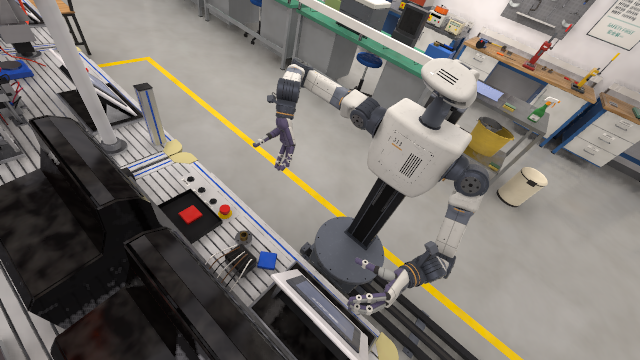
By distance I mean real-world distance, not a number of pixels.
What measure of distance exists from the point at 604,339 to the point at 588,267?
0.698 m

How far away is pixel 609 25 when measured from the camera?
3.287m

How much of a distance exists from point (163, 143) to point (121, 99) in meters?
0.371

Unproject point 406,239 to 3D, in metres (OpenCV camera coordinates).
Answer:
(0.704, 0.484, 2.073)

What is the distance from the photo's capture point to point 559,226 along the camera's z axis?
2.639 m

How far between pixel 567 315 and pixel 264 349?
2592 millimetres

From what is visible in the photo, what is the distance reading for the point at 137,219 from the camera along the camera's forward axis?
614 mm

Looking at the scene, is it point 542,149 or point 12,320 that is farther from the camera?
point 542,149

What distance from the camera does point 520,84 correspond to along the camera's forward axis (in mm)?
4124

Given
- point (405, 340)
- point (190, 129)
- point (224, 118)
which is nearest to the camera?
point (405, 340)

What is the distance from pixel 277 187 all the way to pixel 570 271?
267.8 centimetres

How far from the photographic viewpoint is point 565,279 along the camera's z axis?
7.137 feet

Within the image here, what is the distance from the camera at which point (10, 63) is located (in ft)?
3.976

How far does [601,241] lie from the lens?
2632 millimetres

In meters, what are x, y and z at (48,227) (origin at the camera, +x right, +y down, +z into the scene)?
(-0.659, 0.115, 0.618)

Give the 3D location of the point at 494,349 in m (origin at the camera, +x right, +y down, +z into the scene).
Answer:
(1.125, 1.093, 1.642)

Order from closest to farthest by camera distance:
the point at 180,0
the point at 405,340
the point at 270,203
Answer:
1. the point at 405,340
2. the point at 270,203
3. the point at 180,0

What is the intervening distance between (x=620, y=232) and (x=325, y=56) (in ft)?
12.682

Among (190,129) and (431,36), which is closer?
(190,129)

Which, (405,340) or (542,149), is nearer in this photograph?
(405,340)

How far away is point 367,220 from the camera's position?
4.867 feet

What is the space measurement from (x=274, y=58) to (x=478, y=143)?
2925 mm

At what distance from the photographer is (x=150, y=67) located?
2.868 meters
